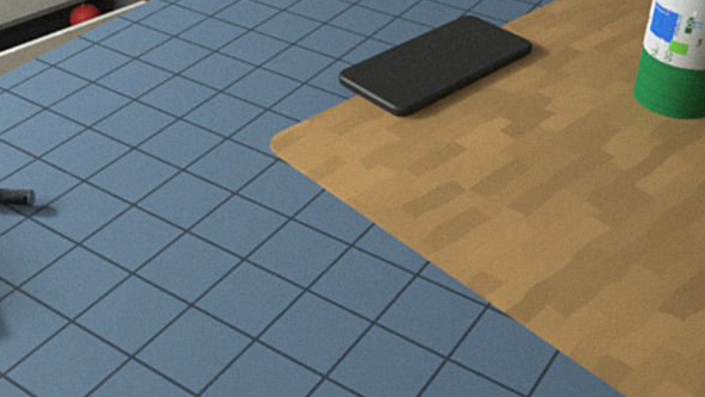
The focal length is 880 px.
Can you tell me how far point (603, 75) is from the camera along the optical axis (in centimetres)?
66.6

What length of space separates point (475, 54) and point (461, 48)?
0.014m

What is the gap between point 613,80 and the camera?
0.660m

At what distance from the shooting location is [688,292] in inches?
18.99

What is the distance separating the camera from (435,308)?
0.477 meters

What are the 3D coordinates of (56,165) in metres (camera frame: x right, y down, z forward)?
(-0.194, -0.022, 0.579)

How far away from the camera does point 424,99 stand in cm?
62.4

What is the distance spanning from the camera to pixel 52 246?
20.32 inches

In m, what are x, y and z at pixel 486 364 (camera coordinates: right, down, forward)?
(0.067, 0.083, 0.446)

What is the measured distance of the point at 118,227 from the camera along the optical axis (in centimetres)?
53.0

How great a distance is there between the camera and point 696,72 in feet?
1.951
